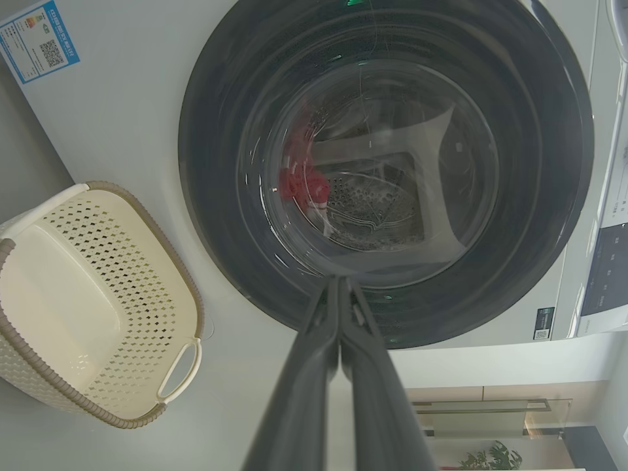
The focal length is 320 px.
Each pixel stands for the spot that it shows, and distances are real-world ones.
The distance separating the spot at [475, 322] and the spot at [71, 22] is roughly 550 millimeters.
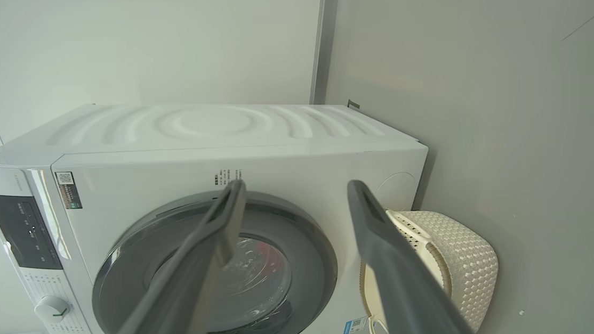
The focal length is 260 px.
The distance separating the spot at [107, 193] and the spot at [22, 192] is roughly 101 millimeters.
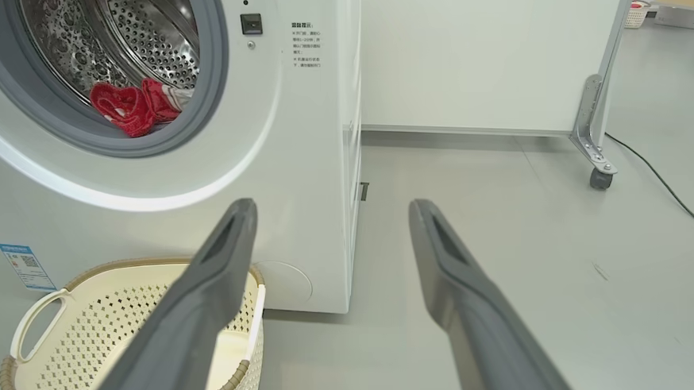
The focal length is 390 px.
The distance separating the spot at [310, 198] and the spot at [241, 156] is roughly 95 millimeters.
